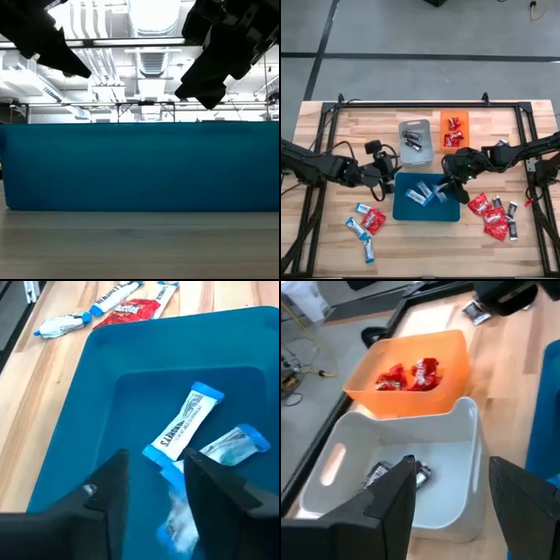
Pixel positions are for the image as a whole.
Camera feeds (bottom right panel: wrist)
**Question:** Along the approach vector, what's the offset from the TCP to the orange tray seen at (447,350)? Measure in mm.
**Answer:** 324

